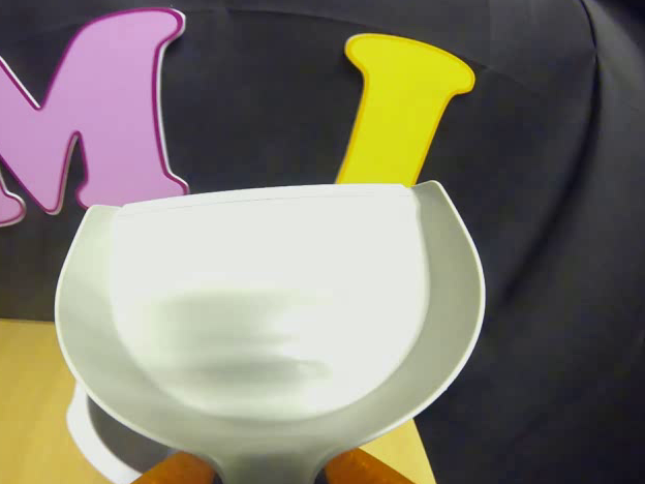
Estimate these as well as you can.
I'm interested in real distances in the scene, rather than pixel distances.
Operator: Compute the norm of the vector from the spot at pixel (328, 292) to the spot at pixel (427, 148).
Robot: 13.7 inches
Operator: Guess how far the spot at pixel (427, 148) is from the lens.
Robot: 16.9 inches
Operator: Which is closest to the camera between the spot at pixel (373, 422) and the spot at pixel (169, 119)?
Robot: the spot at pixel (373, 422)
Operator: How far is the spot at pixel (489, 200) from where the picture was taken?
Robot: 18.0 inches
